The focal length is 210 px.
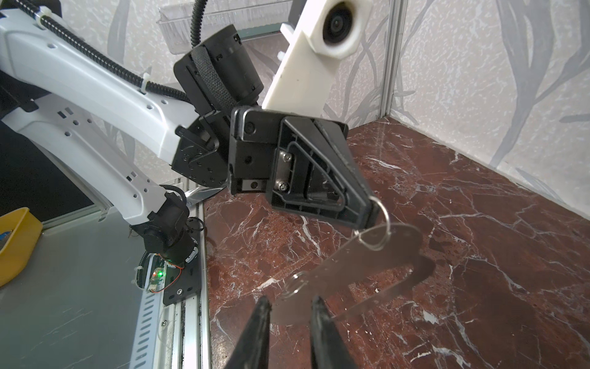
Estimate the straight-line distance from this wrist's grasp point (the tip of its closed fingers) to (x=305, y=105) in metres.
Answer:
0.13

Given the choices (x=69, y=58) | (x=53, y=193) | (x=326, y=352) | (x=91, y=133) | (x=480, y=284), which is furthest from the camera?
(x=53, y=193)

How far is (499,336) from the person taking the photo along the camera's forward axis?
0.956ft

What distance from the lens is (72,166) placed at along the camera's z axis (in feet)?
0.92

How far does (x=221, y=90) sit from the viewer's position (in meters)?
0.19

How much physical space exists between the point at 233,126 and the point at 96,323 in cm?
50.0

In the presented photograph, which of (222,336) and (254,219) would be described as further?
(254,219)

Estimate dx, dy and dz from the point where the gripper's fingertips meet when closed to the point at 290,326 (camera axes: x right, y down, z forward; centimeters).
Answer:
(0.7, 16.5, 24.6)

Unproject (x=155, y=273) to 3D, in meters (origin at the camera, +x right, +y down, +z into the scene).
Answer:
(-0.287, 0.177, 0.451)

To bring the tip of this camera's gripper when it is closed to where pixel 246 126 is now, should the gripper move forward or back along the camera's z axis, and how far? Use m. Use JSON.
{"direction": "forward", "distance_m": 0.044}

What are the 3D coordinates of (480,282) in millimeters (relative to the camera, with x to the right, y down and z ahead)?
(318, 148, 342)

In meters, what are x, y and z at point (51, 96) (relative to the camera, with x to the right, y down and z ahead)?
(-0.293, -0.105, 0.258)

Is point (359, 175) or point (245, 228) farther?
point (245, 228)

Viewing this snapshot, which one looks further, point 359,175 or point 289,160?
point 289,160

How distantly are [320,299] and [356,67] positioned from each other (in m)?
0.78

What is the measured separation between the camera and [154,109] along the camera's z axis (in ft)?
0.72

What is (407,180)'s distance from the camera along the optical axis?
530 mm

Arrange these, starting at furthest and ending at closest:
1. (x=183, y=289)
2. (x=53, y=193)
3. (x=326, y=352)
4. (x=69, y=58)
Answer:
1. (x=53, y=193)
2. (x=183, y=289)
3. (x=69, y=58)
4. (x=326, y=352)

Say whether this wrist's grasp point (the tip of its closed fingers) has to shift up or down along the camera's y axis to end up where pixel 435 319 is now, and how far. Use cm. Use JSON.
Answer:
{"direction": "down", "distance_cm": 14.0}

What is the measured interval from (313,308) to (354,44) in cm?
14.0

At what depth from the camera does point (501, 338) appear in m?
0.29

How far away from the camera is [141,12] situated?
47.4 centimetres

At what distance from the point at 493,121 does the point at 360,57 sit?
0.41 meters

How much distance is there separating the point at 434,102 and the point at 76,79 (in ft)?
2.62

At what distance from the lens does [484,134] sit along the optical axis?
538 millimetres

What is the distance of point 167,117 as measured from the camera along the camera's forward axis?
0.721 feet

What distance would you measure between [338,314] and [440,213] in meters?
0.30
